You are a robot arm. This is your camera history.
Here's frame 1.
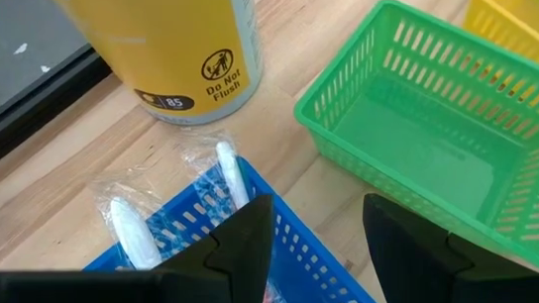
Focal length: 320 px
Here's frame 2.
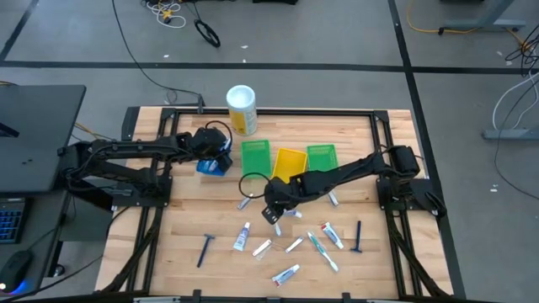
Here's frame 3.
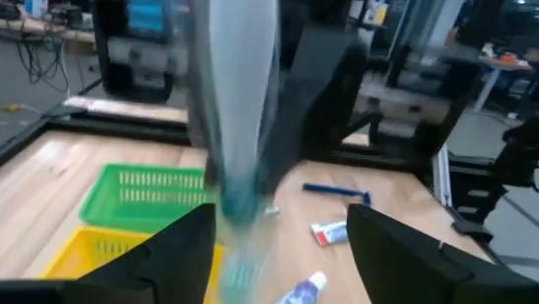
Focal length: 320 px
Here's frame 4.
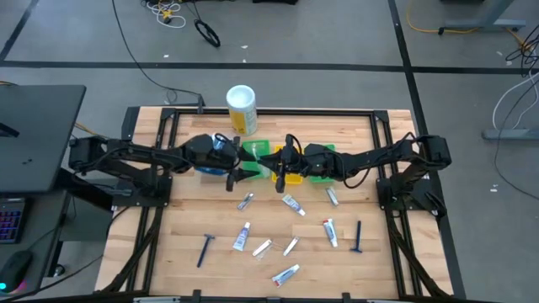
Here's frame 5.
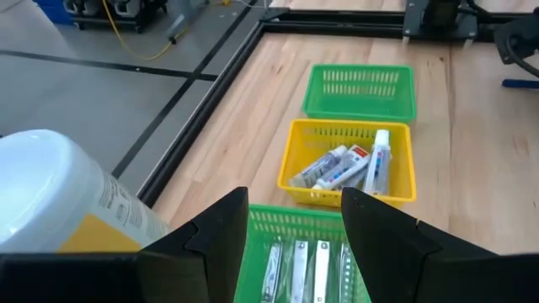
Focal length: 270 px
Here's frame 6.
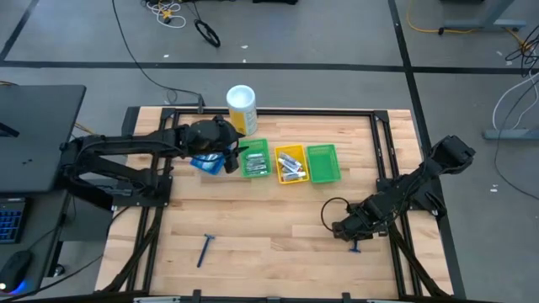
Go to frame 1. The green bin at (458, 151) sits 22 cm from the camera.
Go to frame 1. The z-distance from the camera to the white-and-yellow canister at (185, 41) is 17 cm.
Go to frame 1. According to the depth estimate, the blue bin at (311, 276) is 18 cm from the camera.
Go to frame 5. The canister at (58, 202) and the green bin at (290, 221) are 22 cm apart.
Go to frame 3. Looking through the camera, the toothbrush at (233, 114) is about 8 cm away.
